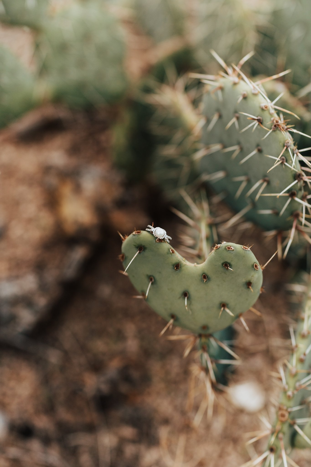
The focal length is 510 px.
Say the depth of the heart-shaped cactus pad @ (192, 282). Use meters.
0.321
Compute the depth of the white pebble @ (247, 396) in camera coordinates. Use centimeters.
51.2
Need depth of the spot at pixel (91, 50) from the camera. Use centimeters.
58.5
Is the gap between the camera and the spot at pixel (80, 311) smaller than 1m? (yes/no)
yes
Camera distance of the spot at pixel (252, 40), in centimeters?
54.5
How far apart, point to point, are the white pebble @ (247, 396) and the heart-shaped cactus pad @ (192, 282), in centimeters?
24.2
